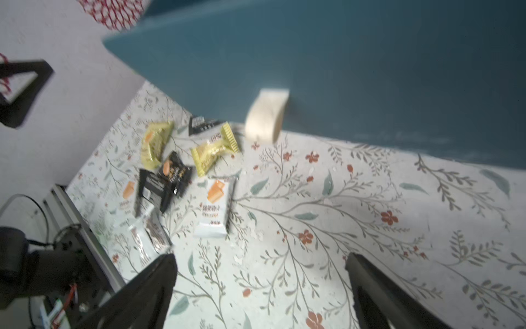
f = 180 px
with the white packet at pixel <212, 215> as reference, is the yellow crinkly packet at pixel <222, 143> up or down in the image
Up
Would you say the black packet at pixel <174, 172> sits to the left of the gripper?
Yes
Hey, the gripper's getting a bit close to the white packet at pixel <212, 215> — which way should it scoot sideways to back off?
Right
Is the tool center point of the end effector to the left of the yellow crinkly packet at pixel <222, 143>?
No
